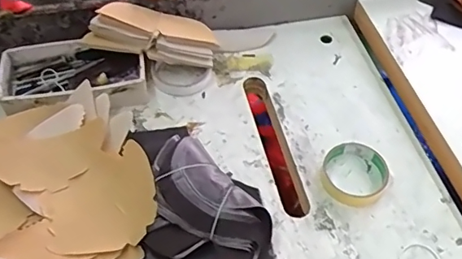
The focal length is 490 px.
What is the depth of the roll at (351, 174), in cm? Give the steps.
Endpoints: (320, 175), (390, 175)
Physical span: about 8.9 cm
Span in the image = 390 - 320 = 70 px
Distance = focal length * physical span / span in the image = 490 * 8.9 / 70 = 62.3 cm
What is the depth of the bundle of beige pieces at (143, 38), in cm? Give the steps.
Endpoints: (90, 20), (218, 49)
Physical span: about 18.7 cm
Span in the image = sqrt((218 - 90)^2 + (49 - 20)^2) = 131 px
Distance = focal length * physical span / span in the image = 490 * 18.7 / 131 = 69.9 cm
